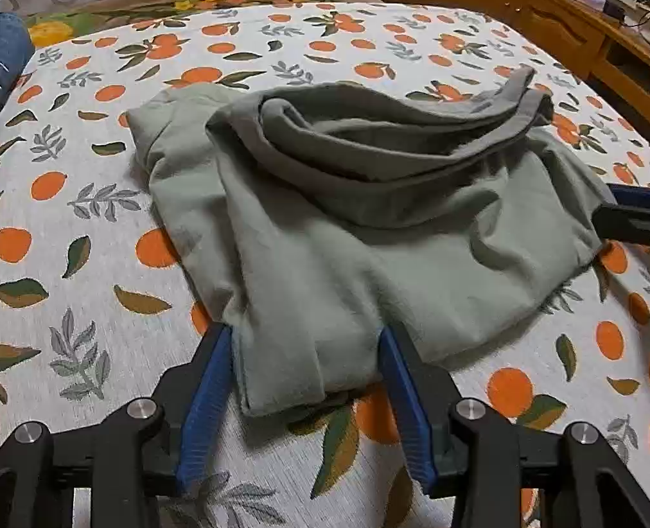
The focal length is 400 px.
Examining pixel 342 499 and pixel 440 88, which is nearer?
pixel 342 499

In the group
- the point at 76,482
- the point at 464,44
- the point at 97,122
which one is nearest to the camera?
the point at 76,482

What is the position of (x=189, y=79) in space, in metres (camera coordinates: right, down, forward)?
(-0.087, -0.118, 0.225)

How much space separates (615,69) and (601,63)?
0.187 feet

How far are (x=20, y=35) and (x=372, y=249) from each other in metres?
0.323

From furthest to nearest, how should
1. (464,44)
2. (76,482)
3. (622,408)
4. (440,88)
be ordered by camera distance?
1. (464,44)
2. (440,88)
3. (622,408)
4. (76,482)

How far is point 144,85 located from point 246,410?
21.2cm

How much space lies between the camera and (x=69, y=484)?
0.063 meters

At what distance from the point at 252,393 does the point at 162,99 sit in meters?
0.152

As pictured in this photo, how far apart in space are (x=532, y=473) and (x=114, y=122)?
24.2cm

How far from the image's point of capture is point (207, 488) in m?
0.102

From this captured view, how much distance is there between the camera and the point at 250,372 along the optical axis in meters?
0.111

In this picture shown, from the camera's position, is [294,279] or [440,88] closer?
[294,279]

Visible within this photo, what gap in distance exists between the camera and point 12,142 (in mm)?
174

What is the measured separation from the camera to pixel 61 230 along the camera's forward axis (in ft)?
0.482

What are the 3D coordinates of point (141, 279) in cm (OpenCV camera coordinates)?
(-7.0, 0.6, 14.1)

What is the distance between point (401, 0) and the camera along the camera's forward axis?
5.427ft

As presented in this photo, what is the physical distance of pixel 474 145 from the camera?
15.2 centimetres

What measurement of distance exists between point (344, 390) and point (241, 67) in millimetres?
217

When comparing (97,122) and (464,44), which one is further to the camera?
(464,44)

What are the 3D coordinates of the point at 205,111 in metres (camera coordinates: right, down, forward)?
(-0.056, -0.072, 0.172)

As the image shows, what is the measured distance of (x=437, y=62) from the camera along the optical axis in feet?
0.937

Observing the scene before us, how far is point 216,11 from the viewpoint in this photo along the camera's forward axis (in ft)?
0.979
